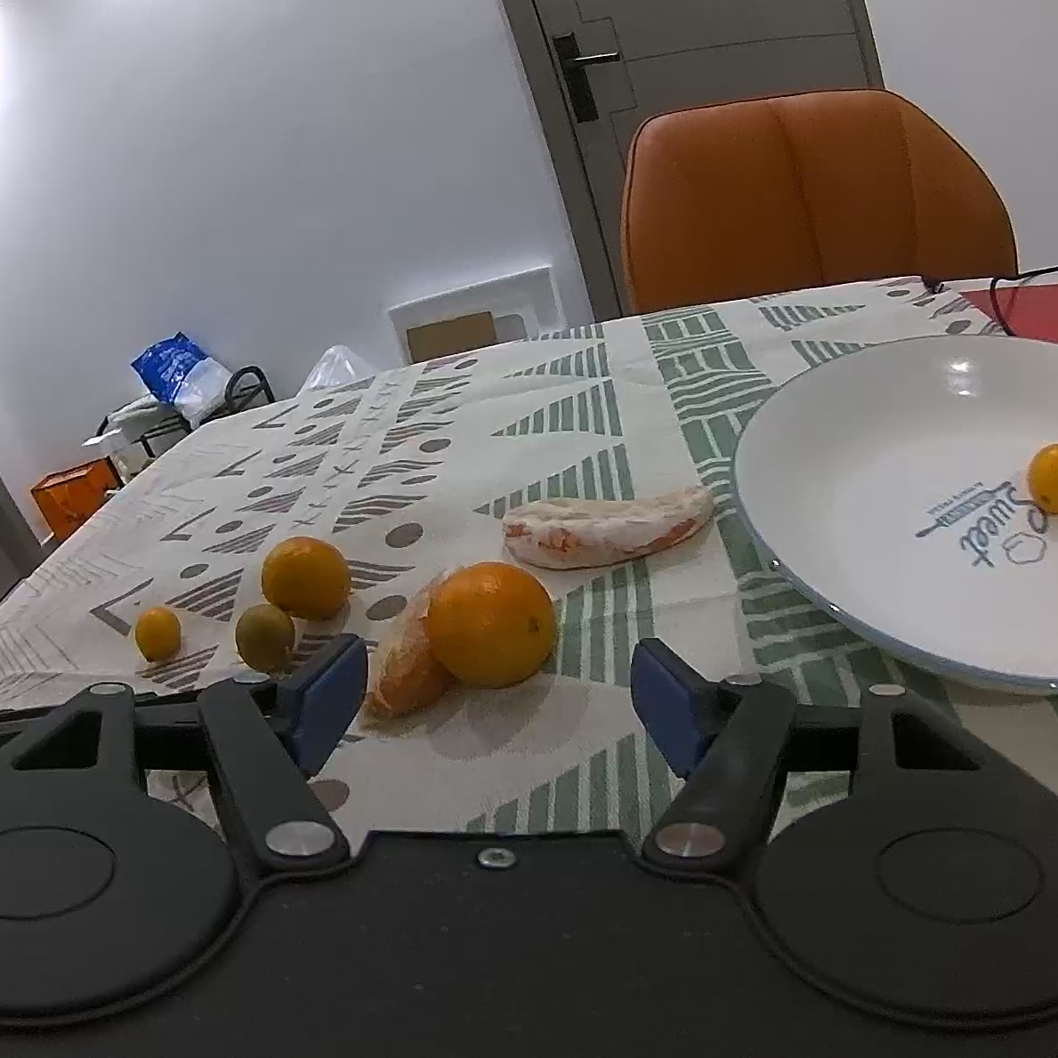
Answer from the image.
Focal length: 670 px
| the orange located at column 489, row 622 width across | 4.2 cm |
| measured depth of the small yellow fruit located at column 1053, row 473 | 18.0 cm |
